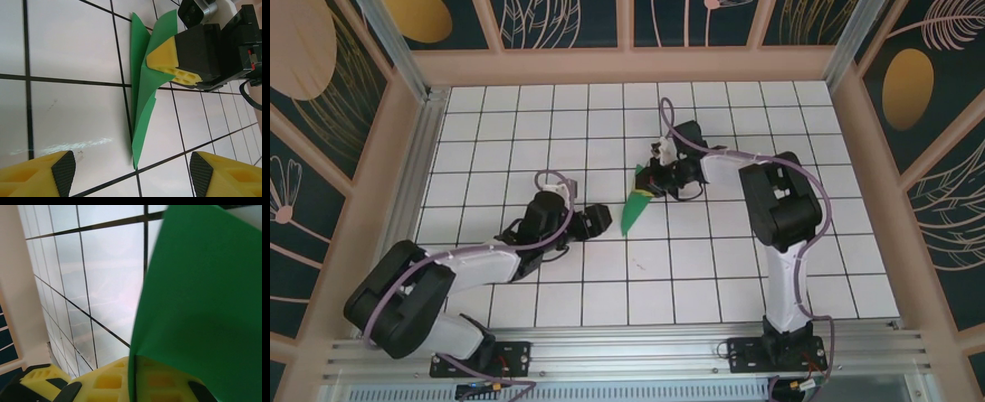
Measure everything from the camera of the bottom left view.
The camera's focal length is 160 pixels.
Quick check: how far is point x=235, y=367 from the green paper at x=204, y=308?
3 centimeters

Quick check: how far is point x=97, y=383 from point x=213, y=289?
7 centimeters

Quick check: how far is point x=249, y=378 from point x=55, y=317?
39 centimeters

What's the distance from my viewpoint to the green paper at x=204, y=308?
8 centimeters

